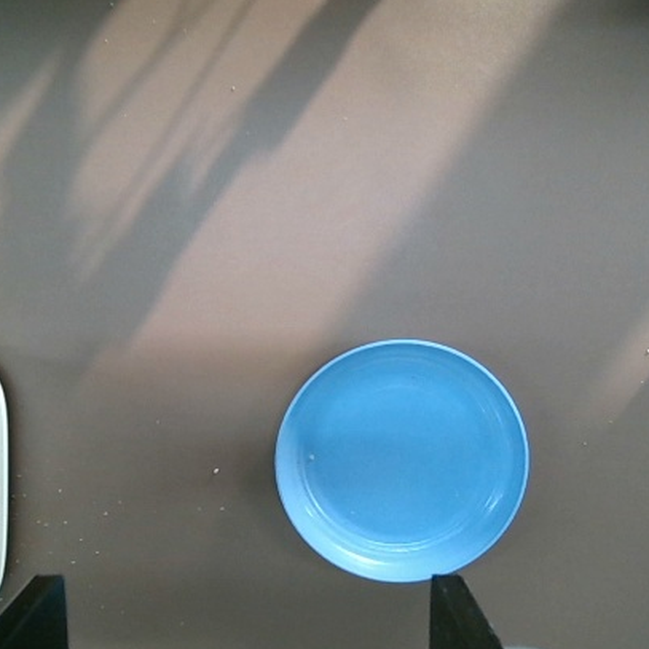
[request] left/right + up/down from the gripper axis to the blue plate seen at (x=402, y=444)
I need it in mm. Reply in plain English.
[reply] To center the blue plate seen at (x=402, y=444) on the tool axis, the gripper moves 102 millimetres to the right and 41 millimetres down.
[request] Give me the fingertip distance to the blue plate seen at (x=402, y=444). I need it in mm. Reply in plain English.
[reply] The separation between the fingertips and the blue plate measures 356 millimetres.
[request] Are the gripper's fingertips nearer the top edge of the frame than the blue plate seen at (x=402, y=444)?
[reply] No.
